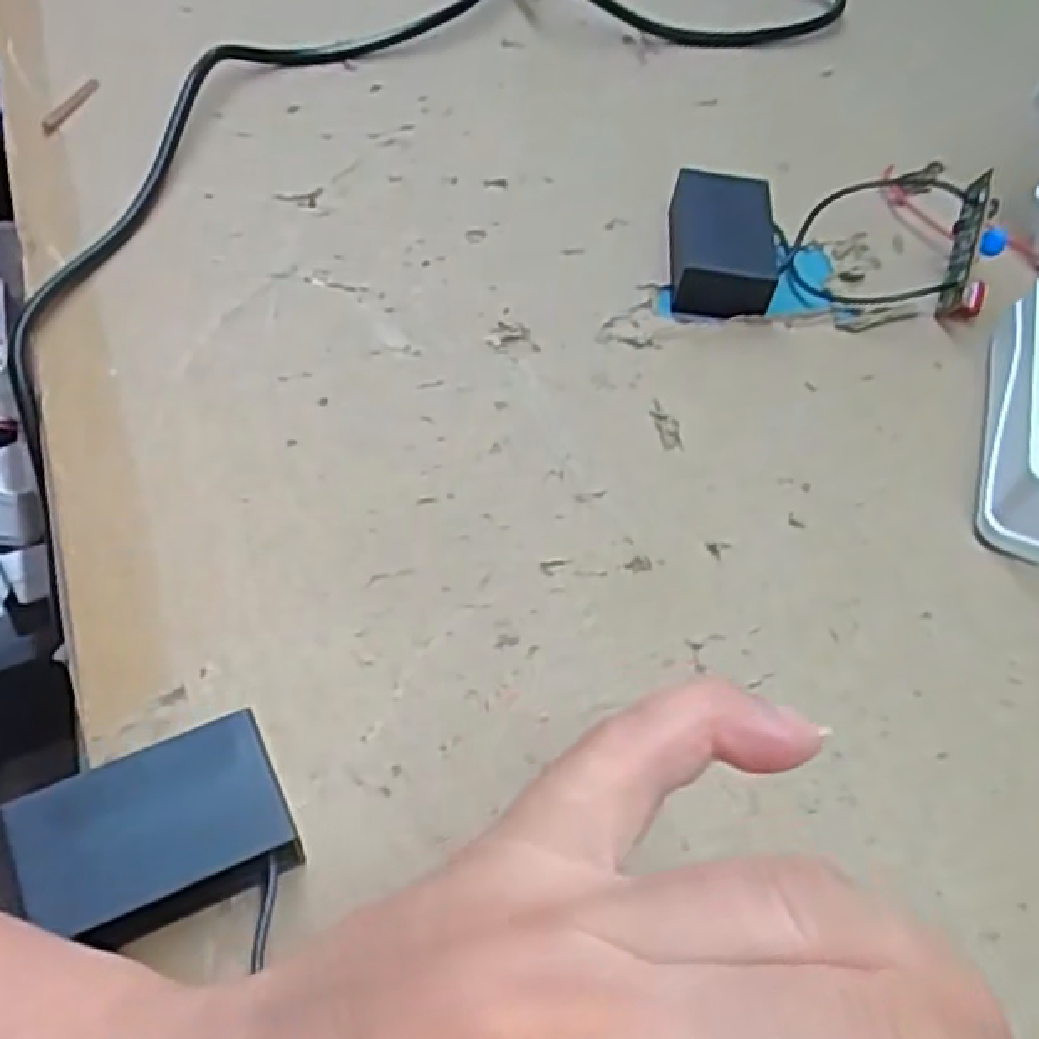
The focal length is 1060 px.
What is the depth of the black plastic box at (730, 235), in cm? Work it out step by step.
Opposite edges: (723, 174), (723, 319)
True span ≈ 4.4 cm
Apparent span = 319 − 174 = 145 px
Distance = focal length × true span / apparent span = 1060 × 4.4 / 145 = 32.2 cm
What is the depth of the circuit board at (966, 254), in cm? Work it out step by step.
Opposite edges: (988, 170), (956, 318)
True span ≈ 4.6 cm
Apparent span = √((988 − 956)² + (318 − 170)²) = 151 px
Distance = focal length × true span / apparent span = 1060 × 4.6 / 151 = 32.3 cm
